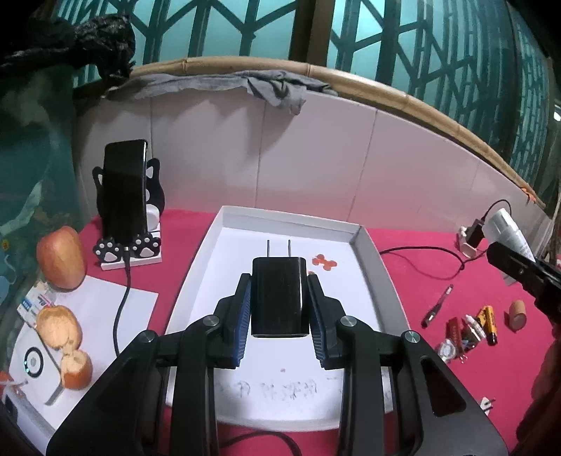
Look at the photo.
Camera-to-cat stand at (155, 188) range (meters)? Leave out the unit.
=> 0.304
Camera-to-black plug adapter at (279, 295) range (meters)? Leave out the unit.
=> 0.106
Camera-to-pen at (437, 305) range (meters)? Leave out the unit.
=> 0.272
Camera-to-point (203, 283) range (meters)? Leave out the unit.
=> 0.263
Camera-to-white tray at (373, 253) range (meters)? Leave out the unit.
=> 0.316
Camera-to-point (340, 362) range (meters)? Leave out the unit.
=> 0.065
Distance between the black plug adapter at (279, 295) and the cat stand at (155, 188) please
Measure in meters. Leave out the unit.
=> 0.297
